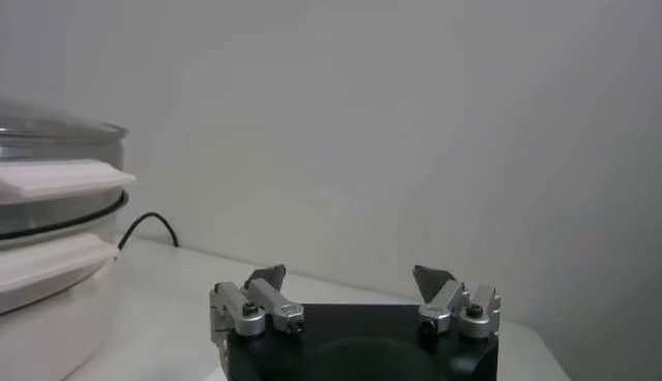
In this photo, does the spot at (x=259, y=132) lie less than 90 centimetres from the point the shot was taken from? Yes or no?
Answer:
Yes
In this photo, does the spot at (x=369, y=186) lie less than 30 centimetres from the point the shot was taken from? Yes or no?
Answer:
No
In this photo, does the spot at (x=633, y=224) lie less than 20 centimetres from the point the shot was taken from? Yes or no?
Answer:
No
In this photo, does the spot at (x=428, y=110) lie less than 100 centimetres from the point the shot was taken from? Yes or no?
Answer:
Yes
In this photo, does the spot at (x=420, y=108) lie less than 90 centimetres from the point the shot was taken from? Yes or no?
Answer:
Yes
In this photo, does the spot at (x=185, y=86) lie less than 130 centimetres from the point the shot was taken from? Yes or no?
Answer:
Yes
